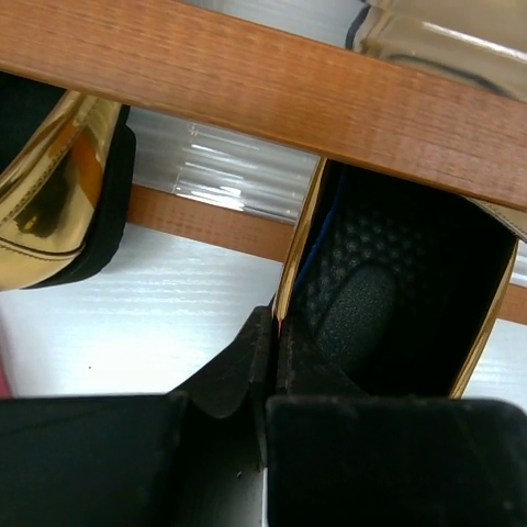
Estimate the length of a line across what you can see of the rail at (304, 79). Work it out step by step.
Actual size ≈ 1.9 cm
Edge pixels: (288, 144), (315, 42)
Size in pixels = √((315 - 288)² + (144 - 42)²) = 106 px
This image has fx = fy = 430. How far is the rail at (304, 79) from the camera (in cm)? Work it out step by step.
Distance = focal length · actual size / size in pixels = 430 · 1.9 / 106 = 7.7 cm
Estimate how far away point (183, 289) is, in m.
0.24
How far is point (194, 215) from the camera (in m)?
0.22
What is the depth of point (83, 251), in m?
0.18
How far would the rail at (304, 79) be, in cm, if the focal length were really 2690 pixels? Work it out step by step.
Distance = focal length · actual size / size in pixels = 2690 · 1.9 / 106 = 48.2 cm
